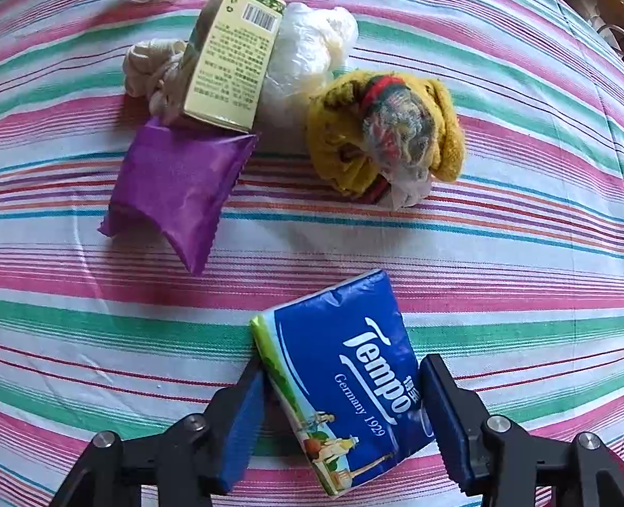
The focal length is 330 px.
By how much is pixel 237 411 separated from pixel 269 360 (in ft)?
0.082

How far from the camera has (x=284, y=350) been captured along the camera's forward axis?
0.338 ft

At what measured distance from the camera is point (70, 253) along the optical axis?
133 millimetres

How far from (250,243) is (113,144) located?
0.320ft

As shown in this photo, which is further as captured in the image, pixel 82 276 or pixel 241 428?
pixel 82 276

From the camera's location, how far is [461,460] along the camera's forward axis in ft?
0.200

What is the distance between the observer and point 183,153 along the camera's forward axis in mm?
108

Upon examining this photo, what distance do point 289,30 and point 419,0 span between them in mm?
148

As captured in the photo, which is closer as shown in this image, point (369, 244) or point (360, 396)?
point (360, 396)

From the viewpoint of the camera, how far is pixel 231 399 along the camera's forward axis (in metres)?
0.086

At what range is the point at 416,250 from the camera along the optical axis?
0.497 ft

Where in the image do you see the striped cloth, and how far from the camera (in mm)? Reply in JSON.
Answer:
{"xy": [533, 243], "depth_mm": 161}

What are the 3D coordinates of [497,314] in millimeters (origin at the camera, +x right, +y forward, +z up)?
(100, 151, -33)

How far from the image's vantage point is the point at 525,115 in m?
0.178

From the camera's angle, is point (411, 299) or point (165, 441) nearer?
point (165, 441)

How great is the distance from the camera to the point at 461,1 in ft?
0.628

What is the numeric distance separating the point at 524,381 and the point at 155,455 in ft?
0.612

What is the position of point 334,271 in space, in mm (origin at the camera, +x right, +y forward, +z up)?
(10, 145, -8)

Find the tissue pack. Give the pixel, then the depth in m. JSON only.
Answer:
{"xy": [343, 380], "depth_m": 0.102}
